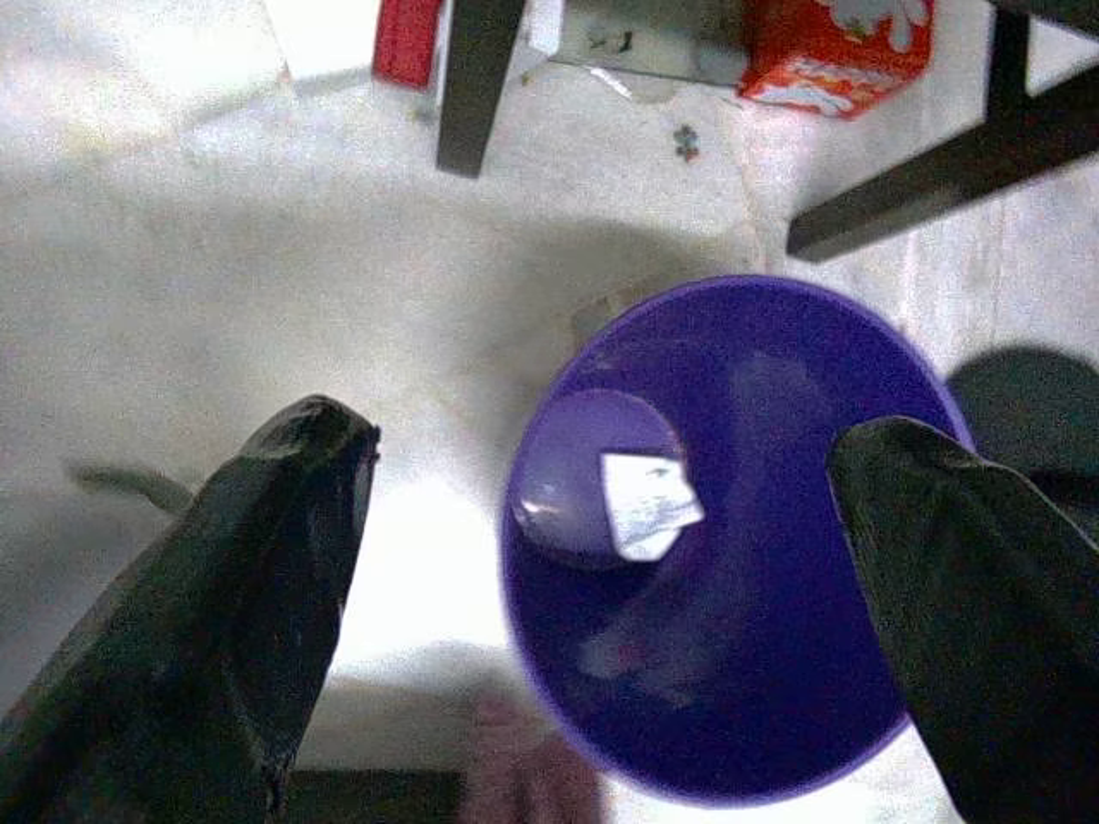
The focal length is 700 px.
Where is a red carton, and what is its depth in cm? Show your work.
Pixel: (833, 43)
Edges: (749, 59), (931, 59)
Size in pixels = 931 - 749 = 182 px
Physical size: about 13.9 cm
Depth = focal length * physical size / size in pixels = 700 * 13.9 / 182 = 53.5 cm
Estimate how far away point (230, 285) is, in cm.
56.7
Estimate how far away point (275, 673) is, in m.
0.069
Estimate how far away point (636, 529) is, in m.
0.610
